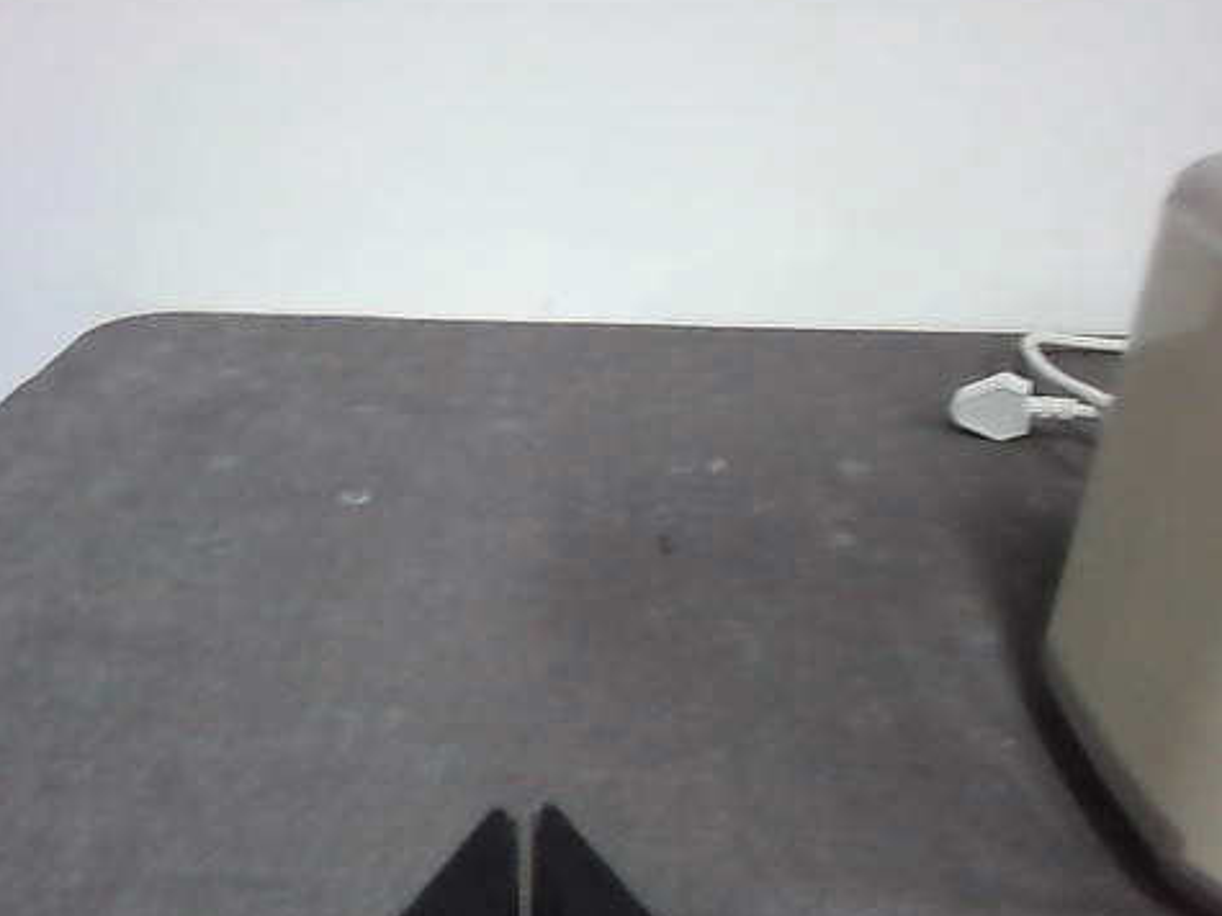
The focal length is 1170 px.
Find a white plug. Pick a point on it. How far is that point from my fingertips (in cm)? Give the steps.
Where the fingertips would meet: pixel (535, 840), depth: about 12.3 cm
White plug: pixel (996, 405), depth: about 60.0 cm
Ahead = object depth - fingertip depth = 60.0 - 12.3 = 47.7 cm
Right of the fingertips: about 24.0 cm
Down from the fingertips: about -10.9 cm
Total distance = sqrt(ahead^2 + right^2 + down^2) = sqrt(47.7^2 + 24.0^2 + (-10.9)^2) = 54.5 cm
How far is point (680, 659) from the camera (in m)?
0.435
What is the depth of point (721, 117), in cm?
69.4
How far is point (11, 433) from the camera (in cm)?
60.8
